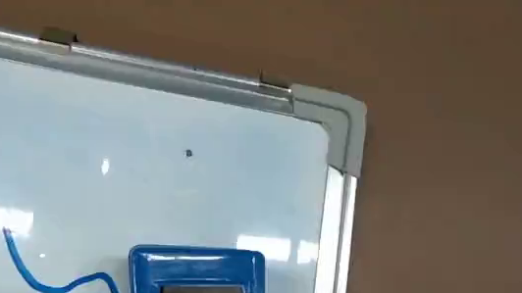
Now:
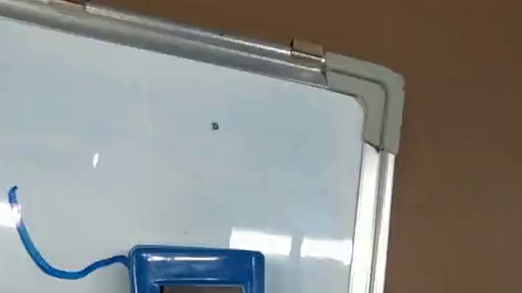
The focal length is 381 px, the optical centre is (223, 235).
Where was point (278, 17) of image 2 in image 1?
[250, 50]
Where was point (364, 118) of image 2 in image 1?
[328, 142]
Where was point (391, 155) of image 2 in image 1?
[353, 178]
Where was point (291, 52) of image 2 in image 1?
[260, 84]
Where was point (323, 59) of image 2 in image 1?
[289, 90]
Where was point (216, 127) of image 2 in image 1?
[189, 154]
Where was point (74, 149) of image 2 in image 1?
[62, 175]
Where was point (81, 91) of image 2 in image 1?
[70, 123]
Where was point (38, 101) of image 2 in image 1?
[31, 132]
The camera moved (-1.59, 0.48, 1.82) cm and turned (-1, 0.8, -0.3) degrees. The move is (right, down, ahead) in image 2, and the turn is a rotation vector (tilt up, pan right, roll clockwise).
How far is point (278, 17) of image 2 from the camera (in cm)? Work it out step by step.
Match in image 1: (250, 50)
Lens distortion: small
Without the rotation = (250, 50) rotated by (1, -0.8, 0.3) degrees = (246, 42)
Disparity in x = 246 - 278 = -32 px
Pixels from centre = 246 - 223 = 23 px
Depth = (focal length * move right - pixels from centre * move ahead) / disparity = (381 * (-1.59) - 23 * 1.82) / (-32) = (-605.79 - 41.86) / (-32) = -647.65 / (-32) = 20.2 cm
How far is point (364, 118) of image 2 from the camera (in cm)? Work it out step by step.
Match in image 1: (328, 142)
Lens distortion: small
Without the rotation = (328, 142) rotated by (1, -0.8, 0.3) degrees = (323, 136)
Disparity in x = 323 - 364 = -41 px
Pixels from centre = 323 - 223 = 100 px
Depth = (focal length * move right - pixels from centre * move ahead) / disparity = (381 * (-1.59) - 100 * 1.82) / (-41) = (-605.79 - 182) / (-41) = -787.79 / (-41) = 19.2 cm
